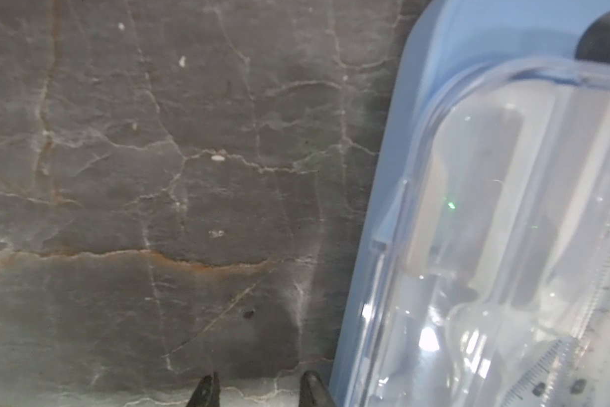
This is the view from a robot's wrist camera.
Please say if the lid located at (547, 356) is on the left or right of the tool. Should be right.
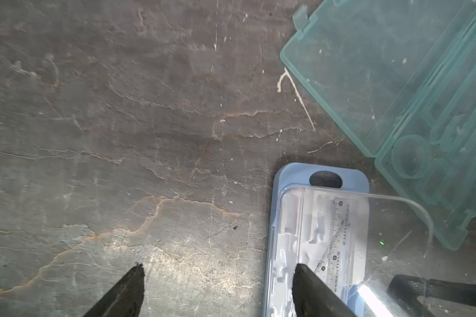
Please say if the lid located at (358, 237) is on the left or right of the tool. Should be right.
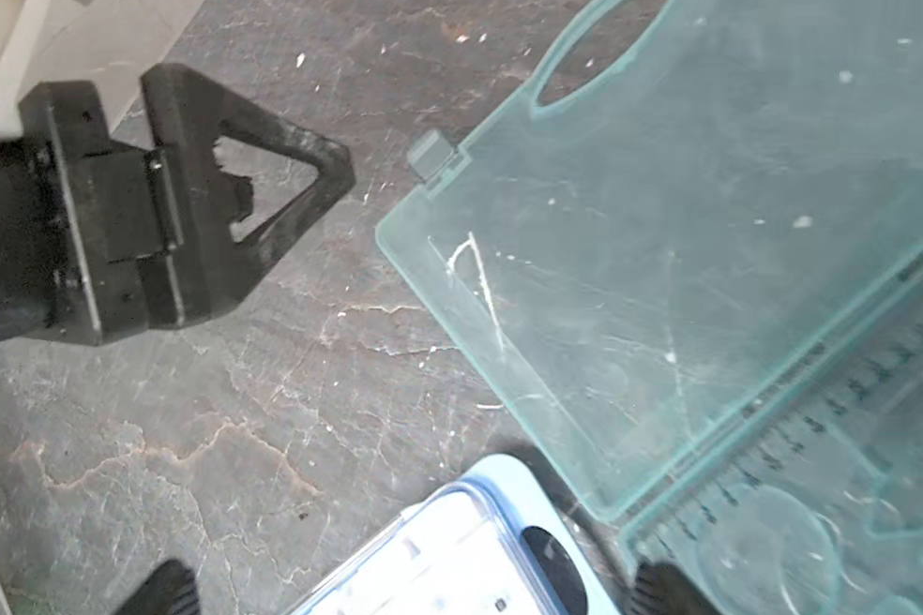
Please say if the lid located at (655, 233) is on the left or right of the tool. Should be right.
